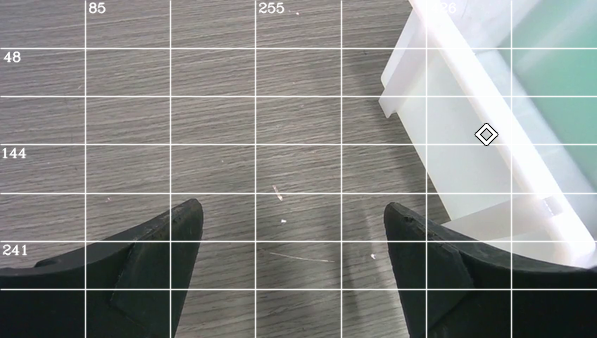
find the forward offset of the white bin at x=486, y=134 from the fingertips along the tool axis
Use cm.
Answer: About 1.6 centimeters
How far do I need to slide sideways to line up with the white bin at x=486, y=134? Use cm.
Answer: Right by 8.5 centimeters
